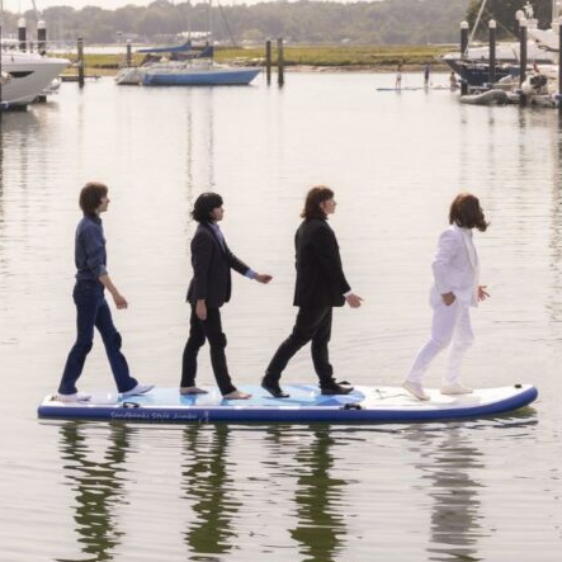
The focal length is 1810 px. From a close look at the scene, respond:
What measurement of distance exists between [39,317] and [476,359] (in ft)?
16.0

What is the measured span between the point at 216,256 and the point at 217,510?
97.1 inches

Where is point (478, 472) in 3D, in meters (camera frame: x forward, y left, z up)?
(11.95, -1.30, -1.26)

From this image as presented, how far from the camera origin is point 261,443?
12.8 m

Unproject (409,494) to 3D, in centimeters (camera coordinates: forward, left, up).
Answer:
(1145, -81, -134)

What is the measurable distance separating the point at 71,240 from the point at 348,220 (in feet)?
17.2

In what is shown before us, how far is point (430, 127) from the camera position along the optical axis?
61893 mm

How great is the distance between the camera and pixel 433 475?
39.0ft

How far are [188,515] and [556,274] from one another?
11.2 metres

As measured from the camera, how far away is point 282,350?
44.4 feet

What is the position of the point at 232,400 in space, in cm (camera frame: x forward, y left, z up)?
(1357, 36, -89)

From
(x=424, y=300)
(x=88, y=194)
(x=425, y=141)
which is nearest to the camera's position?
(x=88, y=194)

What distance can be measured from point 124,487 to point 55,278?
1000 centimetres

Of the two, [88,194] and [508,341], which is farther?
[508,341]

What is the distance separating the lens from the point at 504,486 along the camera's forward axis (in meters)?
11.6

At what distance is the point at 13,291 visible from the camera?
2039cm

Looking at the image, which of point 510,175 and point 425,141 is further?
point 425,141

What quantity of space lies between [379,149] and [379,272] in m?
28.3

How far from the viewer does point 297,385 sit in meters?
14.2

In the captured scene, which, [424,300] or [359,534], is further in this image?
[424,300]

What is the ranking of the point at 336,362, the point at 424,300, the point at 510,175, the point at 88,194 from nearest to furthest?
1. the point at 88,194
2. the point at 336,362
3. the point at 424,300
4. the point at 510,175

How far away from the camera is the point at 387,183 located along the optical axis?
37.2 m

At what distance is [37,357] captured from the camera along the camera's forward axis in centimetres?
1626
